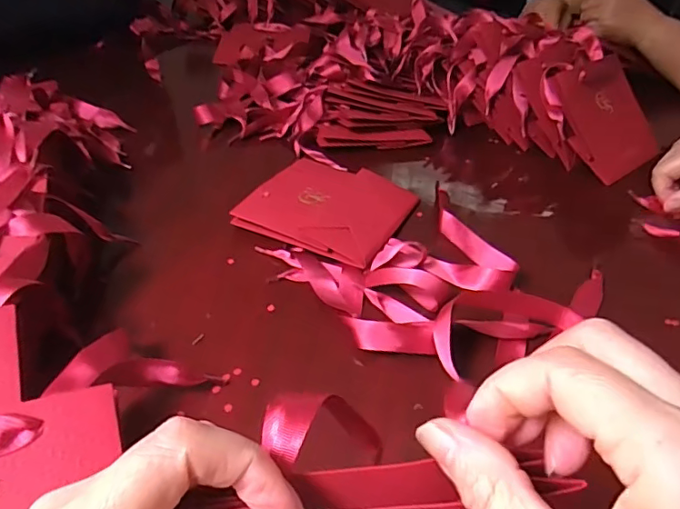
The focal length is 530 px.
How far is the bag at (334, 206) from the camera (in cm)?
51.8
